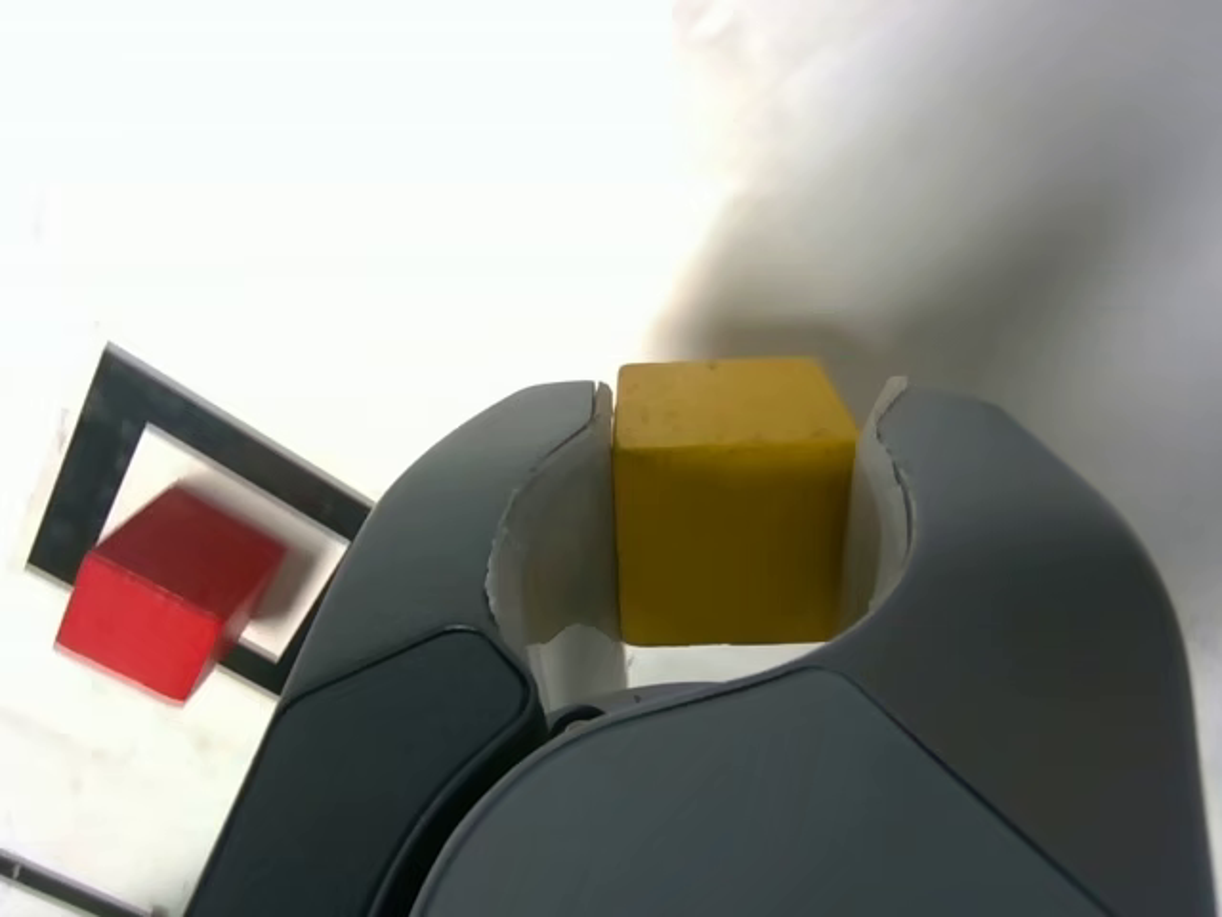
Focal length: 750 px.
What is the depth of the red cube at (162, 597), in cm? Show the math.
Physical size ≈ 5.4 cm
Edge pixels: (120, 673), (213, 507)
Size in the image = sqrt((213 - 120)^2 + (673 - 507)^2) = 190 px
Distance = focal length * physical size / size in the image = 750 * 5.4 / 190 = 21.3 cm
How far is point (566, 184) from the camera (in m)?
0.183
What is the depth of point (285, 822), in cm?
6.0
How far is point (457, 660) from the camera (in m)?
0.072
